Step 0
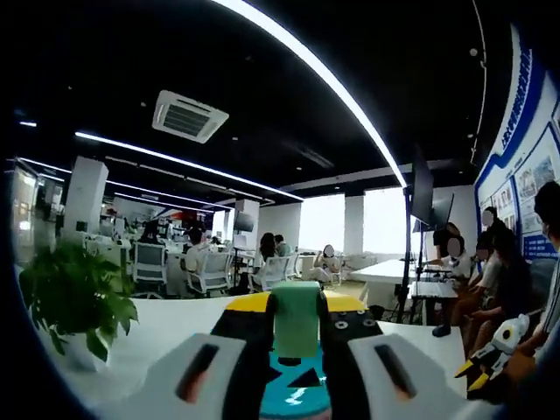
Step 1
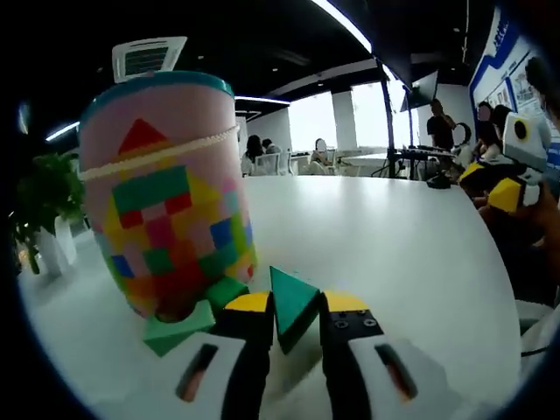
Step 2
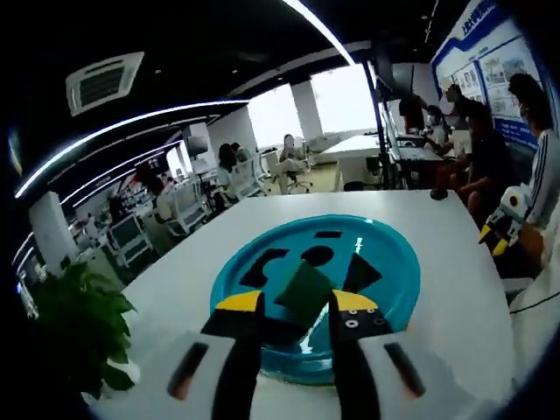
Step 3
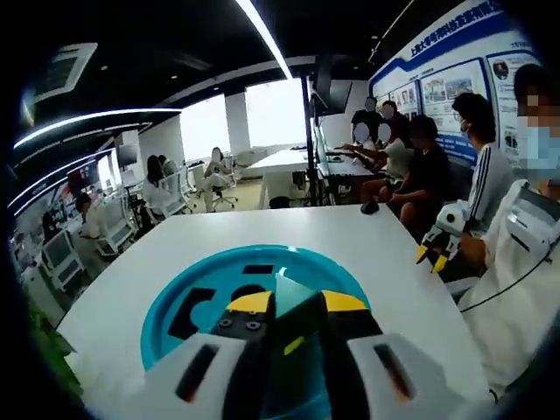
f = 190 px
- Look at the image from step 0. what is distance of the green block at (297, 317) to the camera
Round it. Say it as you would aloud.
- Eleven centimetres
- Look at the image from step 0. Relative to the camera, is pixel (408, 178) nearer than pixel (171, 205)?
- Yep
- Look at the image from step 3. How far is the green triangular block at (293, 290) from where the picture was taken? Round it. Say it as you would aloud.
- Twelve centimetres
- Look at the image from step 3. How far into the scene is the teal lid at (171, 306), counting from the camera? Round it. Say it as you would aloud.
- Fourteen centimetres
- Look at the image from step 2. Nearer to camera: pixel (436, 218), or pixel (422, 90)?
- Pixel (436, 218)
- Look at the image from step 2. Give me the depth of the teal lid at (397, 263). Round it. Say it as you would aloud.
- Fourteen centimetres
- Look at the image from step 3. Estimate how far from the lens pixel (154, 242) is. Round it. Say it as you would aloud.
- Sixty-four centimetres
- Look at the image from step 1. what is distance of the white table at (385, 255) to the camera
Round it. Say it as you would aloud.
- Nineteen centimetres
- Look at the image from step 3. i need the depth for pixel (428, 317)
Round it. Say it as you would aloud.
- Twenty-five centimetres
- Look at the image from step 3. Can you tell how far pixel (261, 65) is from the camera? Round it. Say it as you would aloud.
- Two hundred eighty-eight centimetres
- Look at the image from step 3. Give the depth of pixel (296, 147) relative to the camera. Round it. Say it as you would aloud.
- Four hundred twenty centimetres
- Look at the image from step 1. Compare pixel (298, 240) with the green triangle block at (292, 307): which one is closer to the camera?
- The green triangle block at (292, 307)
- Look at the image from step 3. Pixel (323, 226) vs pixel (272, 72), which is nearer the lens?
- Pixel (323, 226)
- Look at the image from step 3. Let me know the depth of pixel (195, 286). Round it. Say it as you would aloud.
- Sixteen centimetres
